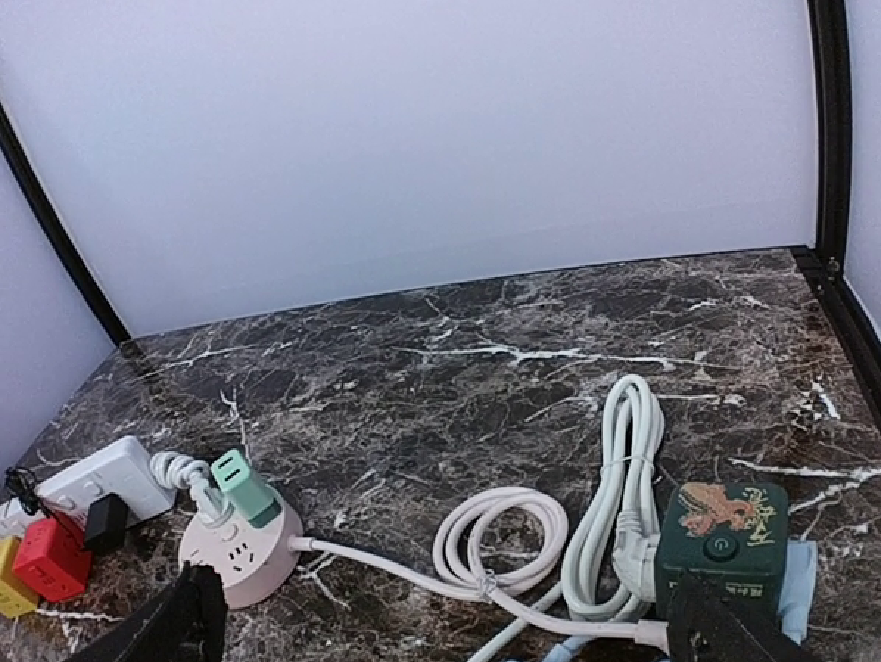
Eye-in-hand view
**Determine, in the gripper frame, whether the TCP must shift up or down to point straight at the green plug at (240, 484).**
In the gripper's frame, the vertical direction toward the green plug at (240, 484) is down.

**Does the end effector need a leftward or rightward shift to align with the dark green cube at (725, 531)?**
Relative to the end effector, the dark green cube at (725, 531) falls on the right.

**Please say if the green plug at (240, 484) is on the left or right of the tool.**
The green plug at (240, 484) is positioned to the gripper's left.

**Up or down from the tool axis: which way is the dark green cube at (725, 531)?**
In the gripper's frame, the vertical direction toward the dark green cube at (725, 531) is down.

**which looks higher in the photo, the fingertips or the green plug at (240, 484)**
In the photo, the green plug at (240, 484) appears higher than the fingertips.

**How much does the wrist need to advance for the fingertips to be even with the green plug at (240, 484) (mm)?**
The along-axis distance from the fingertips to the green plug at (240, 484) works out to 182 millimeters.

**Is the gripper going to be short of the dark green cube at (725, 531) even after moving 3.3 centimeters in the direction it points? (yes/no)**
Yes.

